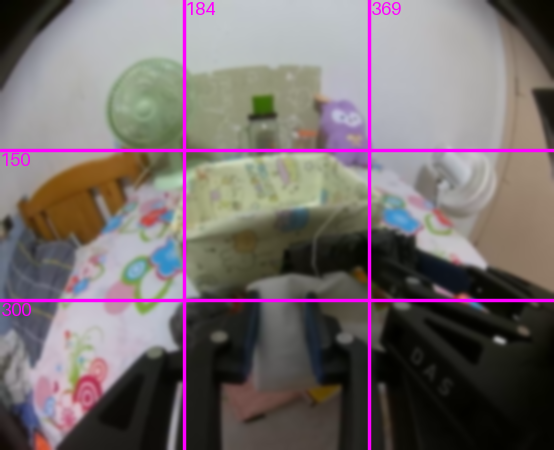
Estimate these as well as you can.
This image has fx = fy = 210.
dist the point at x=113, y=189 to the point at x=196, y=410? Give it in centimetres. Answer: 79.6 centimeters.
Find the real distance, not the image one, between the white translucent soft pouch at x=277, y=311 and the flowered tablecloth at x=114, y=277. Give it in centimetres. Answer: 28.0 centimeters.
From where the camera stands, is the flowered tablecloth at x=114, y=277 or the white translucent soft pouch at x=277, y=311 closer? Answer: The white translucent soft pouch.
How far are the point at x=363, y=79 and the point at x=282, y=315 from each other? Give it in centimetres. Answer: 71.5 centimeters.
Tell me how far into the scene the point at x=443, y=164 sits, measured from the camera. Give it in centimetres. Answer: 51.8 centimeters.
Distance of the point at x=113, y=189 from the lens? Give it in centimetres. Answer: 56.1 centimeters.
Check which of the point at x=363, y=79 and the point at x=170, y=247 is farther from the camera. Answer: The point at x=363, y=79.
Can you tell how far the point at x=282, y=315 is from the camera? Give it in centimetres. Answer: 9.9 centimeters.
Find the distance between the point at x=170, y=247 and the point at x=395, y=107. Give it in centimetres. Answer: 77.2 centimeters.
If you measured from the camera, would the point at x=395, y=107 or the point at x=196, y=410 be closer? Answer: The point at x=196, y=410.
